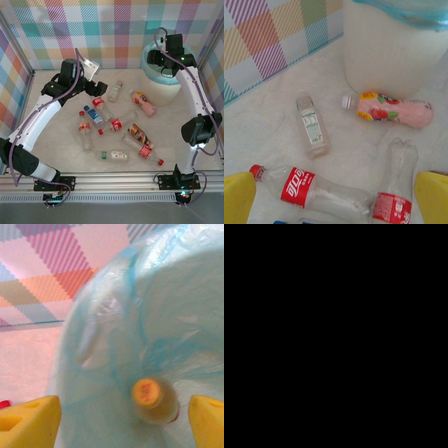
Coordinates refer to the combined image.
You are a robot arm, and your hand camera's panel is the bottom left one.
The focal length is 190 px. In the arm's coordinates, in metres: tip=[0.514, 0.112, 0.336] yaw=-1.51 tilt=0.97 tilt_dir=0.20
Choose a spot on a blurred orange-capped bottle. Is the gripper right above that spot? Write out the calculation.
Blurred orange-capped bottle: pixel (152, 403)
Where the gripper would land: (155, 427)
Gap right in the image ≈ 0.007 m
Gap up in the image ≈ 0.018 m
Image right, in the arm's axes = (cos(yaw), sin(yaw)) = (cos(-1.51), sin(-1.51)) = (0.061, -0.998)
Image up, in the arm's axes = (-sin(yaw), cos(yaw)) = (0.998, 0.061)
Move = gap right × image right + gap up × image up = 0.007 × (0.061, -0.998) + 0.018 × (0.998, 0.061) = (0.018, -0.006) m
New position = tip + move = (0.514, 0.112) + (0.018, -0.006) = (0.532, 0.106) m
Length of the move = √(0.018² + (-0.006)²) = 0.019 m
Lined up (within 0.02 m)? 0.019 < 0.02, so yes
